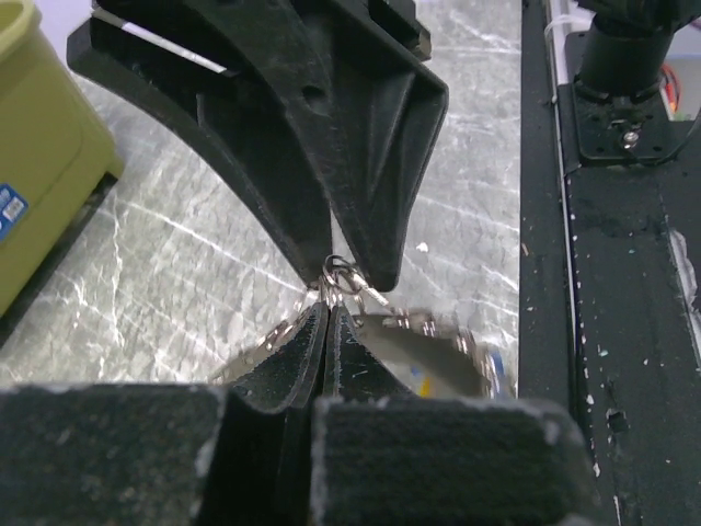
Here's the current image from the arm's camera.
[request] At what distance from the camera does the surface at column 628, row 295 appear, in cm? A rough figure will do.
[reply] 28 cm.
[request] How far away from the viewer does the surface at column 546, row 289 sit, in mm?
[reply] 301 mm.
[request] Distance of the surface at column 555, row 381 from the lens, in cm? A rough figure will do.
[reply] 26 cm.
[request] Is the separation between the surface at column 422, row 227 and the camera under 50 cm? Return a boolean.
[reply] True
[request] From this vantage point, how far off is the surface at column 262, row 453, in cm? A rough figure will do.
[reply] 5 cm.
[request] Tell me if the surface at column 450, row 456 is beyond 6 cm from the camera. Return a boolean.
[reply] False
